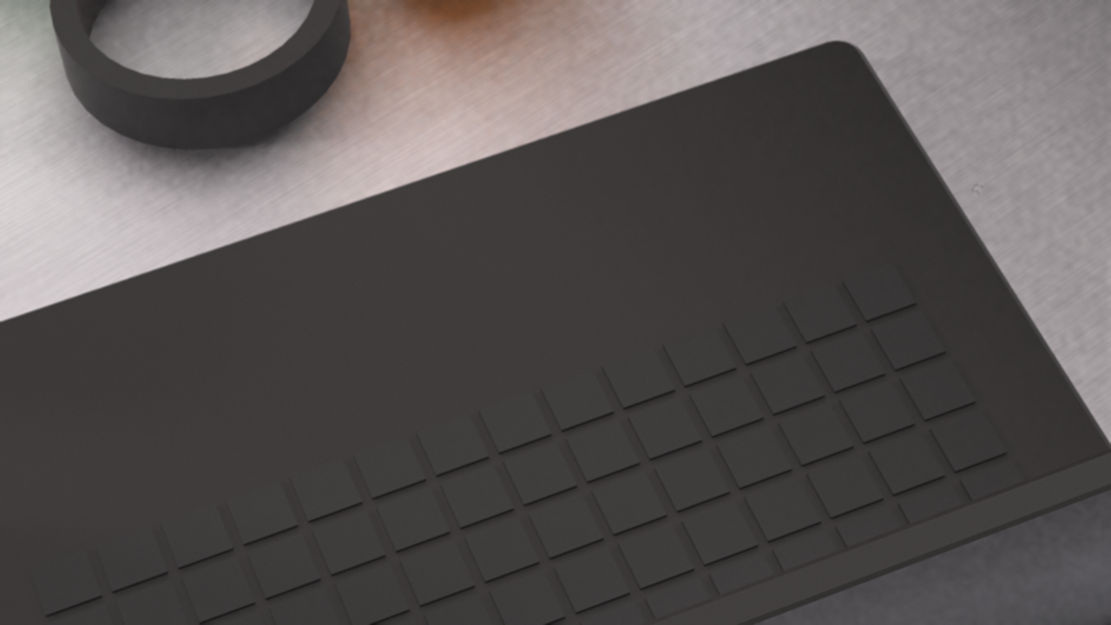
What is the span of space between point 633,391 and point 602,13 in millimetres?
158

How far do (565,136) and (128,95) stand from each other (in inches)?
5.28

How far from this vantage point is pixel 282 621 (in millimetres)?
817

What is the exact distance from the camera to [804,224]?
2.929 feet

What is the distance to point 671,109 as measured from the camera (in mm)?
922

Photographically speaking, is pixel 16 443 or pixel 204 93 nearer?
pixel 16 443

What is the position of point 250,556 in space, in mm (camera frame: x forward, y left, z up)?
(830, 84, -67)

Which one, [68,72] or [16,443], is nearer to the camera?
[16,443]

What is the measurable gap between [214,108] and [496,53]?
3.69 inches

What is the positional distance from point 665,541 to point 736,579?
0.023 metres

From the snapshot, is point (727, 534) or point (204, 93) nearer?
point (727, 534)

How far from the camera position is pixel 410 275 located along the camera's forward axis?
888mm

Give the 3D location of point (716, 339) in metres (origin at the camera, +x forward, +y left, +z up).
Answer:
(0.868, -0.046, -0.008)

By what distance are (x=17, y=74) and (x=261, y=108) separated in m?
0.087

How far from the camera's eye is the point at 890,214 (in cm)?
89.3

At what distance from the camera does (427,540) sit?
0.831 meters

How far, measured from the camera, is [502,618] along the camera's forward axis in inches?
32.08

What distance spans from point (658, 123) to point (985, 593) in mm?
275

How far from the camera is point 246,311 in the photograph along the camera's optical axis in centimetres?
88.2

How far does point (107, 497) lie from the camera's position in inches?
33.28

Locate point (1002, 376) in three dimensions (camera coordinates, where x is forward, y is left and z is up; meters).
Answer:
(0.857, -0.127, -0.018)
